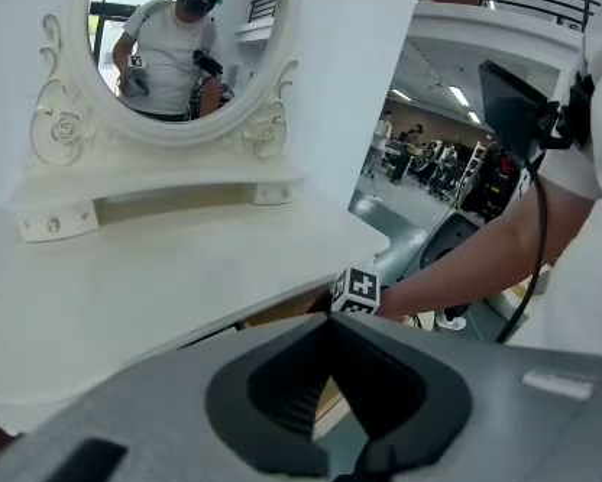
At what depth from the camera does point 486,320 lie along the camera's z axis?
1613 millimetres

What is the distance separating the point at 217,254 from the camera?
0.444 metres

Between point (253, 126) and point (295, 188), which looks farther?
point (295, 188)

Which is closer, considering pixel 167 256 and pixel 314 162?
pixel 167 256

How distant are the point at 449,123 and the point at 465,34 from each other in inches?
91.19

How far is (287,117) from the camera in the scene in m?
0.631

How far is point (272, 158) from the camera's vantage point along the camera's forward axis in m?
0.678

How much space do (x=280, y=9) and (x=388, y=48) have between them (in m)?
0.612

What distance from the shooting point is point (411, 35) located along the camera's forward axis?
2.006 m

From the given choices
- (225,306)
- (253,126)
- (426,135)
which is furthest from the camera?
(426,135)

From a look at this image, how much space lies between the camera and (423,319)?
1.536ft

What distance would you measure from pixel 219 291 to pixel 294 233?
0.841ft

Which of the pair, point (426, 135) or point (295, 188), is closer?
point (295, 188)

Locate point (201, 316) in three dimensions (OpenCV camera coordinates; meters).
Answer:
(-0.154, 0.120, 0.326)

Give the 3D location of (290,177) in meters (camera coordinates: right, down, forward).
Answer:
(-0.034, -0.190, 0.634)

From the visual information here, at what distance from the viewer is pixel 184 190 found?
569mm

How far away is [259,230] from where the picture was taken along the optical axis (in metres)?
0.542

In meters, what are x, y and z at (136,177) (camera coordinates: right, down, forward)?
(-0.361, -0.127, 0.406)

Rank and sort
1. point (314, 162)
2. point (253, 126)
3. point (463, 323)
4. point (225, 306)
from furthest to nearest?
point (463, 323) > point (314, 162) > point (253, 126) > point (225, 306)

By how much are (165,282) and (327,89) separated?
0.761 metres

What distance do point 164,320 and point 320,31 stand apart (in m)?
0.840

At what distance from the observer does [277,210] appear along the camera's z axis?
2.110ft

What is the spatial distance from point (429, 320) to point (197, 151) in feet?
2.380
